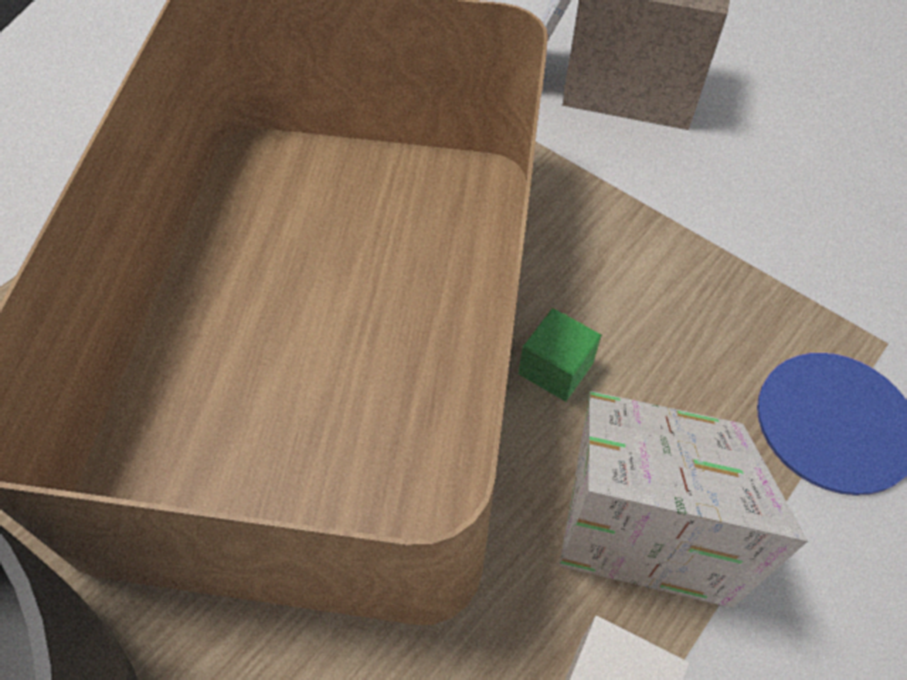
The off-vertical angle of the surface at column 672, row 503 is 48 degrees.
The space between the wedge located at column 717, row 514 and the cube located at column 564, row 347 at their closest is 0.3 inches.
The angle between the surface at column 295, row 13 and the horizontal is 90 degrees.
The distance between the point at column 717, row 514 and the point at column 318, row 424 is 8.8 inches.
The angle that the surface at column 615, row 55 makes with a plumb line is 0 degrees.
